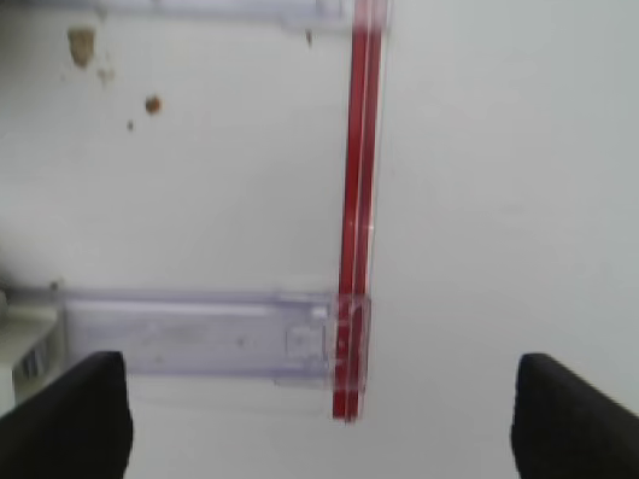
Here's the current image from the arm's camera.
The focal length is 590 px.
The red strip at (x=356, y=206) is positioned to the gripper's right.
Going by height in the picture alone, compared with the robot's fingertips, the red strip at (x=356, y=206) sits higher.
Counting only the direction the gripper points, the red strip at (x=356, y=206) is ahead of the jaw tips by 4 in.
